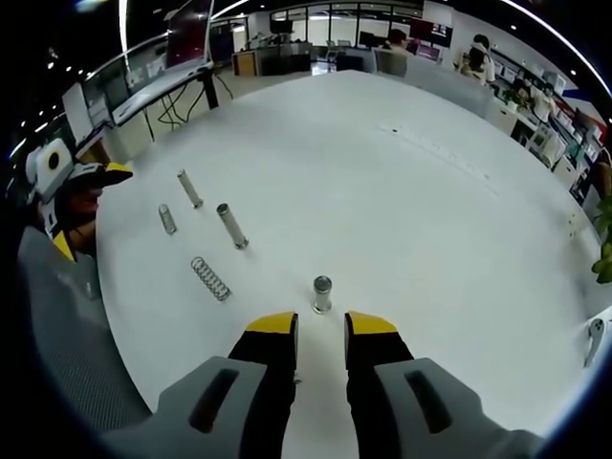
Estimate depth: the spot at (446,351). Answer: About 13.1 cm.
What depth does the camera see the spot at (340,72) at? Answer: About 78.0 cm.
So how far away from us is the spot at (188,156) in this picture? Answer: About 32.6 cm.
From the viewpoint of this shot, is the spot at (352,235) under 38 cm away? Reply YES or NO. Answer: YES.
I'd like to know the distance between the spot at (377,229) and the spot at (452,238). Answer: About 10.2 cm.
Tell me how far into the scene the spot at (452,238) sits, measured from the camera. Answer: About 20.7 cm.
Give me the range from the camera to the spot at (398,219). Answer: About 22.6 cm.
What is the distance between the camera and the spot at (377,229)? Answer: About 21.7 cm.
